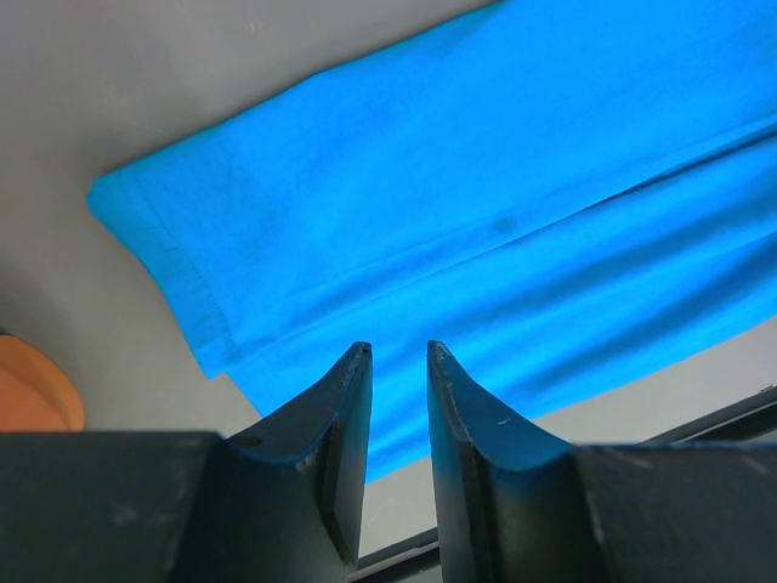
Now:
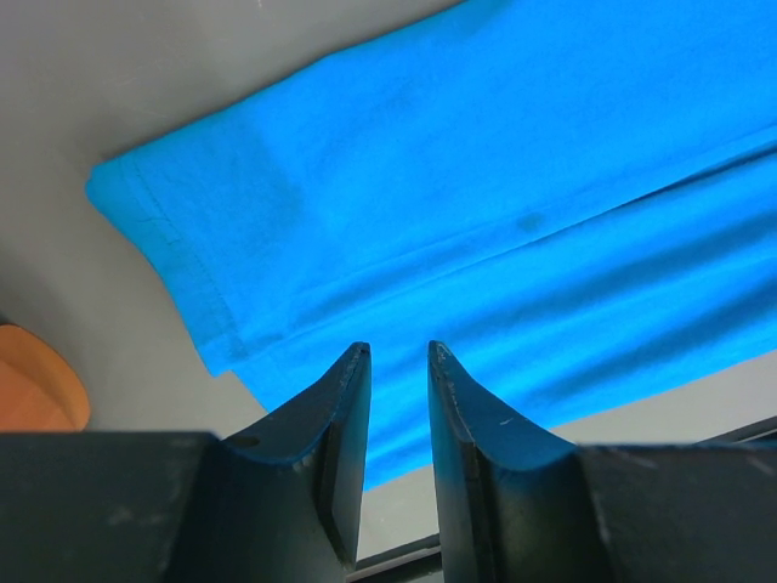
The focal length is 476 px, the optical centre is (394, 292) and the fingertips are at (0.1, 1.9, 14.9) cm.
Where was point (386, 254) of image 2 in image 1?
[373, 257]
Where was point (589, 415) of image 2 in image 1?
[569, 406]
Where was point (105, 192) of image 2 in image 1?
[105, 203]
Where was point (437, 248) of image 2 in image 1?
[420, 250]
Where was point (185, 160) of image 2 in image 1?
[181, 172]
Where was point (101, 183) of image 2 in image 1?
[102, 195]
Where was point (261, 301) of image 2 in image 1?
[254, 305]
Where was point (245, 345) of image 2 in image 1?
[239, 348]
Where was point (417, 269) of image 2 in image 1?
[401, 270]
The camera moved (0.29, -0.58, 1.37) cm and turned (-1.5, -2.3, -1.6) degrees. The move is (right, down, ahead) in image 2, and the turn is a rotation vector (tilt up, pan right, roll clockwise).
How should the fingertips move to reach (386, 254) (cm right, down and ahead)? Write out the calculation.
In image 1: (373, 257)
Lens distortion: small
Corrected for the turn = (373, 257) rotated by (1.5, 2.3, 1.6) degrees = (393, 244)
Parallax in y = 244 - 254 = -10 px
Pixels from centre = 244 - 292 = -48 px
Depth = (focal length * move down - pixels from centre * move ahead) / parallax = (476 * (-0.58) - (-48) * 1.37) / (-10) = (-276.08 - (-65.76)) / (-10) = -210.32 / (-10) = 21.0 cm
Right of the camera = (x - centre x) * depth / focal length = (386 - 394) * 21.0 / 476 = -0.4 cm
Down from the camera = (y - centre y) * depth / focal length = (254 - 292) * 21.0 / 476 = -1.7 cm
From the fingertips = (right, down, depth) - fingertips = (-0.4, -1.7, 21.0) - (0.1, 1.9, 14.9) = (-0.5, -3.6, 6.1) cm
Between the fingers? no
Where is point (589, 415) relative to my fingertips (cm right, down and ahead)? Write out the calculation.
In image 1: (569, 406)
Lens distortion: small
Corrected for the turn = (569, 406) rotated by (1.5, 2.3, 1.6) degrees = (587, 400)
Parallax in y = 400 - 415 = -15 px
Pixels from centre = 400 - 292 = 108 px
Depth = (focal length * move down - pixels from centre * move ahead) / parallax = (476 * (-0.58) - 108 * 1.37) / (-15) = (-276.08 - 147.96) / (-15) = -424.04 / (-15) = 28.3 cm
Right of the camera = (x - centre x) * depth / focal length = (589 - 394) * 28.3 / 476 = 11.6 cm
Down from the camera = (y - centre y) * depth / focal length = (415 - 292) * 28.3 / 476 = 7.3 cm
From the fingertips = (right, down, depth) - fingertips = (11.6, 7.3, 28.3) - (0.1, 1.9, 14.9) = (11.5, 5.4, 13.4) cm
Between the fingers? no
